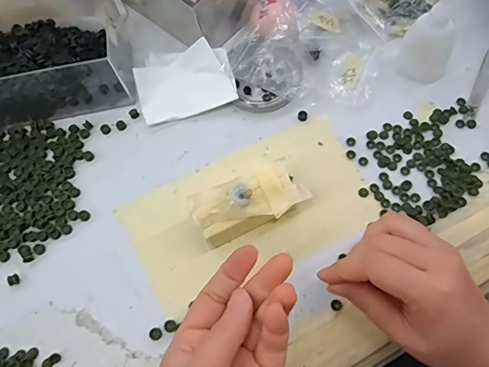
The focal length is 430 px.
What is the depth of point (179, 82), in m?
0.392
